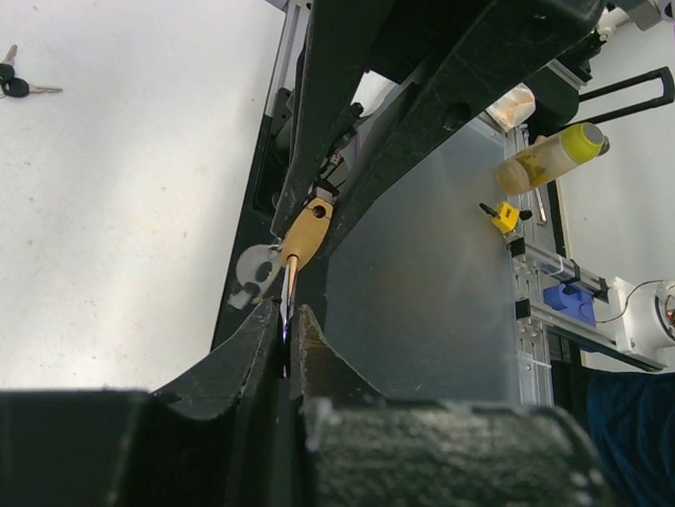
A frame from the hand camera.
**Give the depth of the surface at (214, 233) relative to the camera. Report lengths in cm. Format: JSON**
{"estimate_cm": 51.6}

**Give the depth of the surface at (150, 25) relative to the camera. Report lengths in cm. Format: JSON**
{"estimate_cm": 55.4}

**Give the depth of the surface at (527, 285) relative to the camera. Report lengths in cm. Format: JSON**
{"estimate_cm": 82.5}

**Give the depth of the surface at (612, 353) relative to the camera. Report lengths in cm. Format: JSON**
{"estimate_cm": 91.0}

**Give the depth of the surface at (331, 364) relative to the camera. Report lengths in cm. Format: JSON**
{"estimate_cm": 9.1}

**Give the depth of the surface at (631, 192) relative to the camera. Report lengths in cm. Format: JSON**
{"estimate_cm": 230.8}

